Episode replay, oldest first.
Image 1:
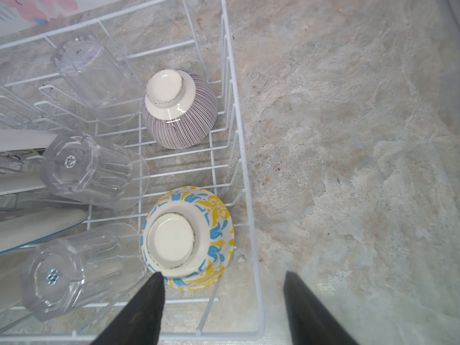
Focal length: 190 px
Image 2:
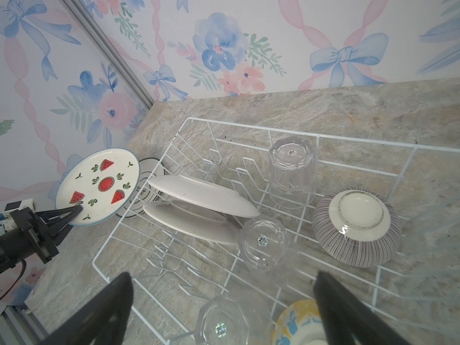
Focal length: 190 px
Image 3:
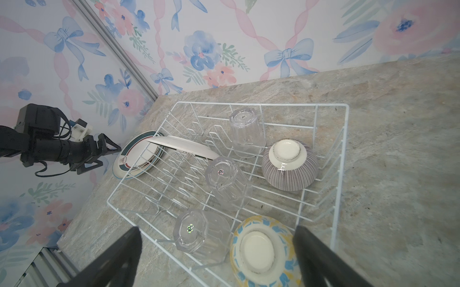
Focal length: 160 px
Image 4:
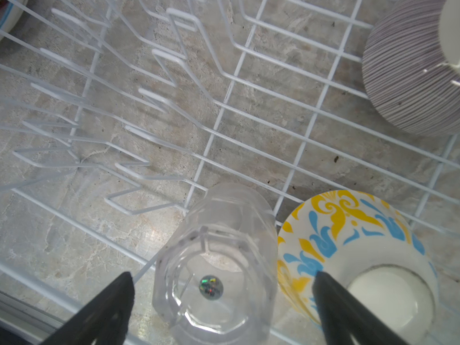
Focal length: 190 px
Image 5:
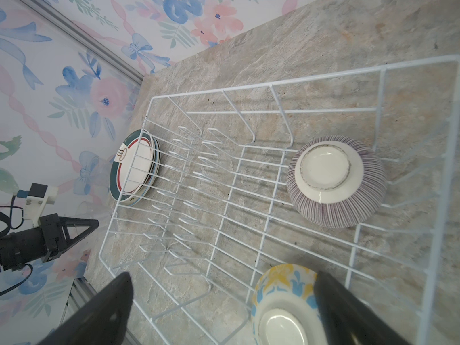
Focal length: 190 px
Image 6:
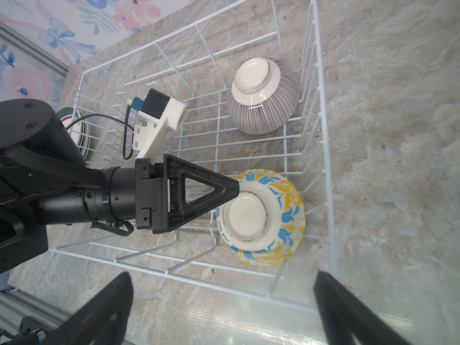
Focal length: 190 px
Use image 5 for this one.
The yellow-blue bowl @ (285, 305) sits 154 millimeters from the gripper's fingertips.
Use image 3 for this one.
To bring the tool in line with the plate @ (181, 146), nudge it left.
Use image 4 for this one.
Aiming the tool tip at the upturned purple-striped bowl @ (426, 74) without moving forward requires 136 millimeters to the right and 84 millimeters up.
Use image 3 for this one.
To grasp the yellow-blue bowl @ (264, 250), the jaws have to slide right.
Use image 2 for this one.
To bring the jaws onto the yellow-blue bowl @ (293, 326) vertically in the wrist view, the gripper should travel 172 millimeters down.
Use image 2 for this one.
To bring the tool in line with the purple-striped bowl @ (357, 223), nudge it right.
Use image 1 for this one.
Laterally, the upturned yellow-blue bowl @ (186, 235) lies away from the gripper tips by 35 millimeters to the left.
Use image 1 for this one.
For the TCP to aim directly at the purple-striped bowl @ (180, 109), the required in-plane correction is 50 millimeters to the left and 45 millimeters up.
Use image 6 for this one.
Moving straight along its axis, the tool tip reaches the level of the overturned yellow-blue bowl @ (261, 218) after 108 millimeters.
